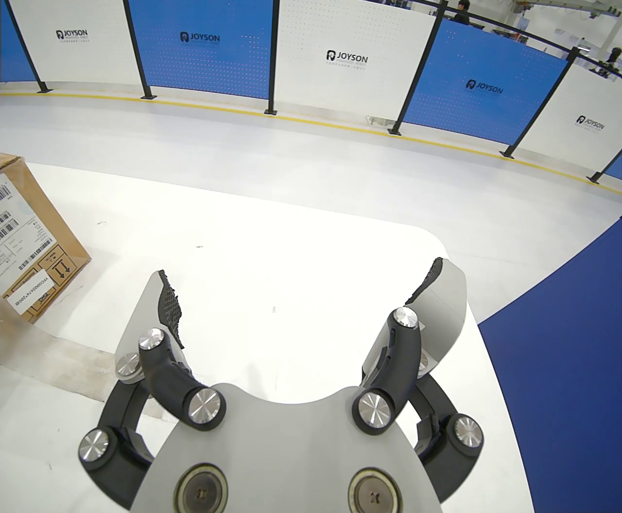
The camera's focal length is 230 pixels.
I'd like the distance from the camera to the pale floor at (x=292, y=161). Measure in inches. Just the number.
75.0
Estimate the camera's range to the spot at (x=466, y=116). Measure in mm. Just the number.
2399
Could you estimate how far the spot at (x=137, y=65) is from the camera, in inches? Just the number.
91.4
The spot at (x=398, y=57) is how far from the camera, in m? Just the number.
2.094
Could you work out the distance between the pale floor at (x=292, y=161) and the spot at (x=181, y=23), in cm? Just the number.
175.6
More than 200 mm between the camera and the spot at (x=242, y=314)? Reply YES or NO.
YES
